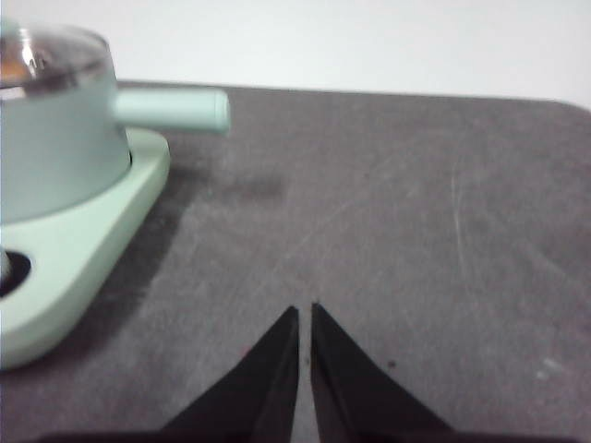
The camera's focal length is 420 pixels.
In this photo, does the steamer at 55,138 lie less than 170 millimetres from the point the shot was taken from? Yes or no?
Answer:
No
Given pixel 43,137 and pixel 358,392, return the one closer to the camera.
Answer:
Pixel 358,392
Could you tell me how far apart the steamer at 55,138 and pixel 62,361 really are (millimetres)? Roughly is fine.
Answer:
137 millimetres
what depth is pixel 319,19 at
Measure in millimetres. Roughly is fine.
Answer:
639 millimetres
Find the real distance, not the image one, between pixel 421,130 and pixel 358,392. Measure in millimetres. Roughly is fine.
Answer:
536 millimetres
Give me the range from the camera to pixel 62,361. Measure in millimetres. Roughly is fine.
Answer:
252 millimetres
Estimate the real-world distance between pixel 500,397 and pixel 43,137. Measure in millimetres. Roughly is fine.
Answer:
316 millimetres
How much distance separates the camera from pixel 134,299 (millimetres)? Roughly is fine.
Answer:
295 millimetres
